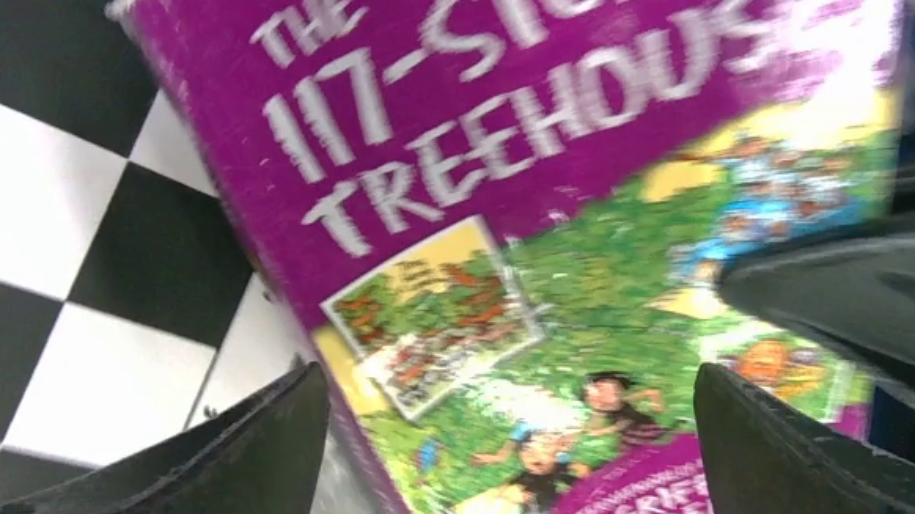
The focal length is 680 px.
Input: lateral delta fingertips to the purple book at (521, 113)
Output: right 0.2 cm
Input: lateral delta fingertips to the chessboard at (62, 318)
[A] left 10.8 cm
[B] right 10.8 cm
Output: [A] left 10.8 cm
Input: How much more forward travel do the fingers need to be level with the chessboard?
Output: 1.9 cm
